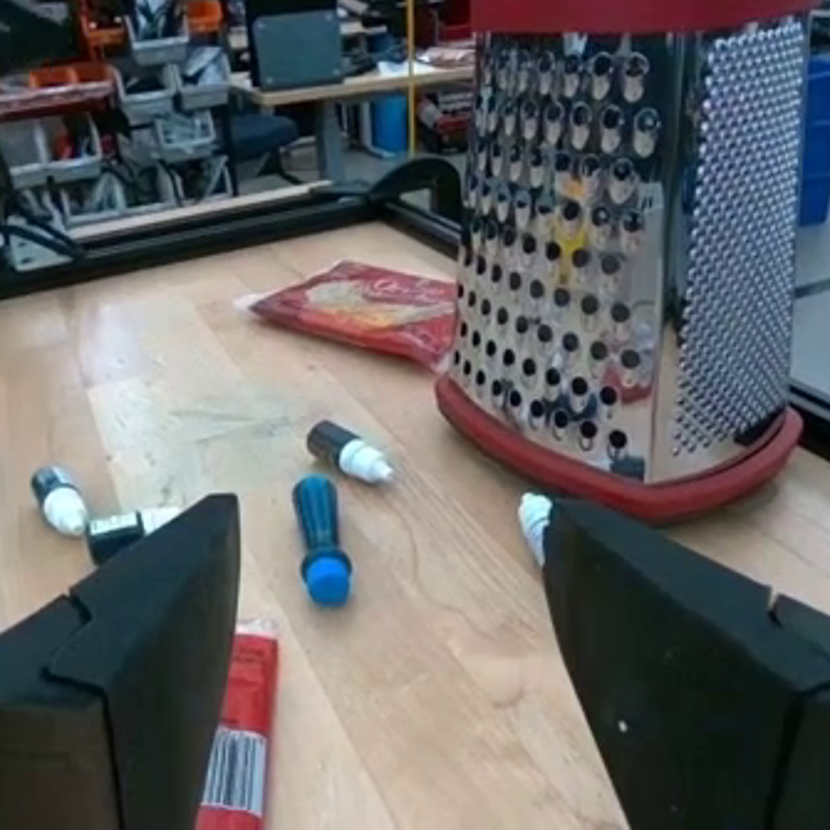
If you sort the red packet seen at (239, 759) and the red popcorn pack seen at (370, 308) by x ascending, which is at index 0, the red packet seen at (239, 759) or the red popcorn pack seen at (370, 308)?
The red packet

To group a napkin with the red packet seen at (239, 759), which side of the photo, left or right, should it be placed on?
Left

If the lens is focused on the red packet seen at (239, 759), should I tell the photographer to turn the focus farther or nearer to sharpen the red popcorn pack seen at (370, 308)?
Farther

